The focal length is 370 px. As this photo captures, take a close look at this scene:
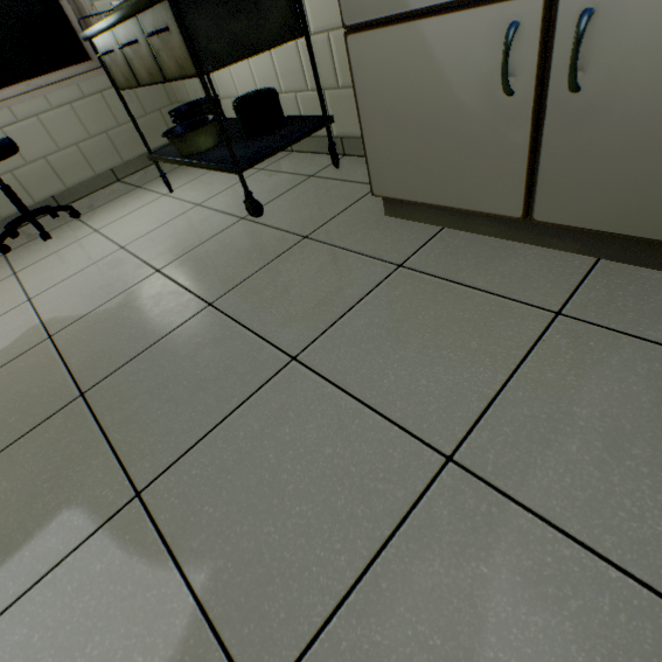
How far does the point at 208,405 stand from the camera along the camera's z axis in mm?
1023

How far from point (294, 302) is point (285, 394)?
386 mm

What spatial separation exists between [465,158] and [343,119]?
1224 mm

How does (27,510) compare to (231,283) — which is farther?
(231,283)

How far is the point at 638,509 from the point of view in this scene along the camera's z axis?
628 mm

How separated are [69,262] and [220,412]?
169cm

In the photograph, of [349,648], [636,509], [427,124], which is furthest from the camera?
[427,124]

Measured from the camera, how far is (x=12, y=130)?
2.61m

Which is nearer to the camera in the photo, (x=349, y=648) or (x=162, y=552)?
(x=349, y=648)

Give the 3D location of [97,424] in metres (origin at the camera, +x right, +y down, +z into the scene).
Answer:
(-0.67, 0.27, 1.07)

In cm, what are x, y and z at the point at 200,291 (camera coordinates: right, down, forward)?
(-52, -16, 148)

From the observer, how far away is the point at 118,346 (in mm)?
1337

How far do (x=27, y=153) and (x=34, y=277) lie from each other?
138cm

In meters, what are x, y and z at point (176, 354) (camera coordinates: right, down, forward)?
(-0.51, 0.08, 1.22)

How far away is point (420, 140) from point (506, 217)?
0.36 meters

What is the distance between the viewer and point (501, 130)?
100cm

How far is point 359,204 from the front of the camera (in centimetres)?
170

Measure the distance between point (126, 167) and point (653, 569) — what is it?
385 centimetres

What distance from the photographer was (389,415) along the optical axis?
2.84 feet

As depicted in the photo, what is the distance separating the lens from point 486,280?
1120 mm

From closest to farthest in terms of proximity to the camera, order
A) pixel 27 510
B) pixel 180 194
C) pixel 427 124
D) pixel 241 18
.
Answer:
pixel 27 510, pixel 427 124, pixel 241 18, pixel 180 194

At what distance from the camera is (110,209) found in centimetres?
260

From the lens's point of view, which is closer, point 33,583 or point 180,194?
point 33,583
